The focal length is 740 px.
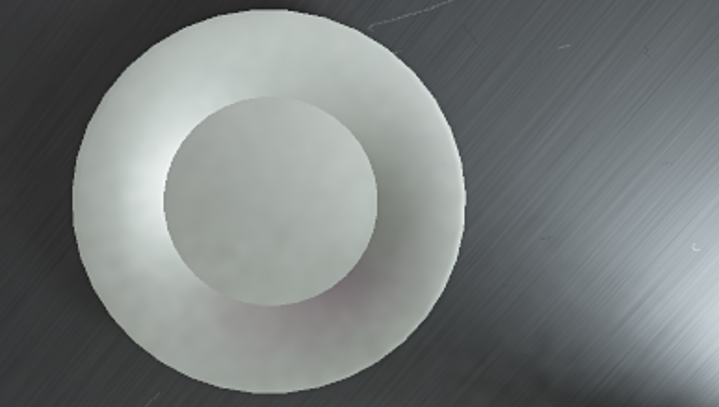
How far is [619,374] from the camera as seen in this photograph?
0.368 meters

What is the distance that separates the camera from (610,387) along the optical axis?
1.212 feet

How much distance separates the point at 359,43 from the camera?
0.306 m

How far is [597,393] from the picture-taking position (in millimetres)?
369

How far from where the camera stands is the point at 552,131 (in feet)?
1.109

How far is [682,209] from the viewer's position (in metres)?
0.352
